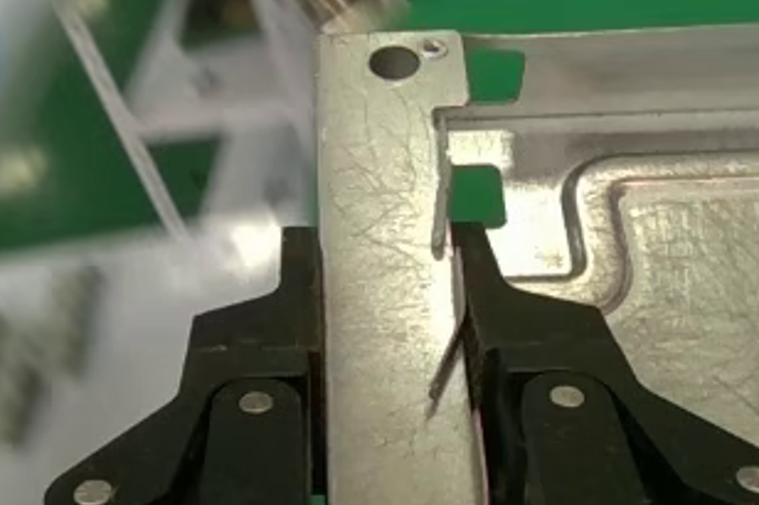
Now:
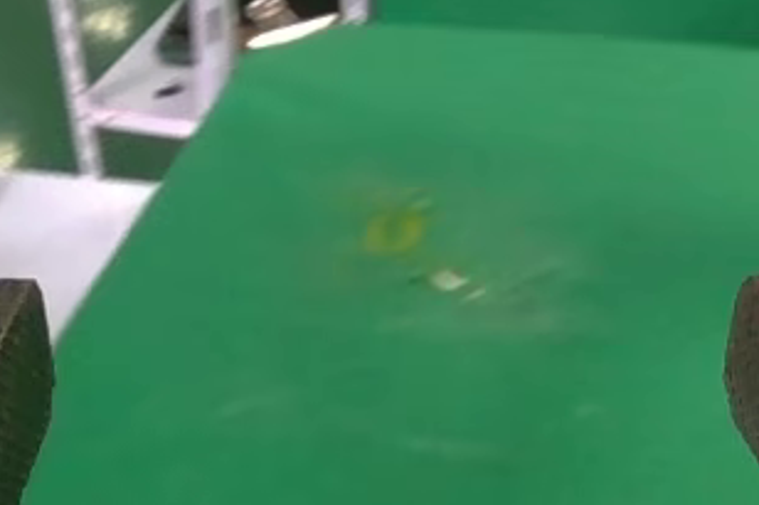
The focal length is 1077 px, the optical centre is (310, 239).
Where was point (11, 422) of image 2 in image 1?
on the gripper
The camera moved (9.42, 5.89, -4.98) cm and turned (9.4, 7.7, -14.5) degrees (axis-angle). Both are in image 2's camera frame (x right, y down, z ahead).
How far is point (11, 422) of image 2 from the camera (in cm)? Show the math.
Match in image 1: it moves with the camera, so can't triangulate
Depth by eye ≈ 13.8 cm
